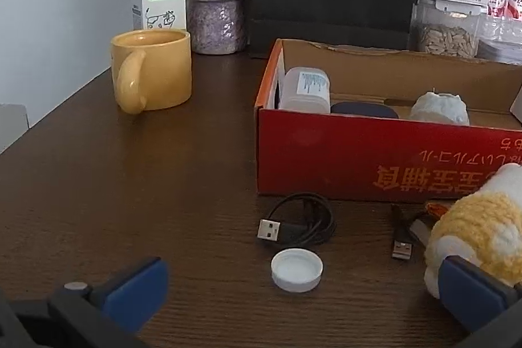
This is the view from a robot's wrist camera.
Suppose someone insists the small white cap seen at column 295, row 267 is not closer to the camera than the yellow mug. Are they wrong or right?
wrong
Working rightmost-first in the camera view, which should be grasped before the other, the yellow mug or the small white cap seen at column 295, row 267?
the small white cap
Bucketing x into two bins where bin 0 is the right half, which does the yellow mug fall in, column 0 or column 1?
column 1
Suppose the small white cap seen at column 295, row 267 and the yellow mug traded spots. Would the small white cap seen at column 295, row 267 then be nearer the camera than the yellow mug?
no
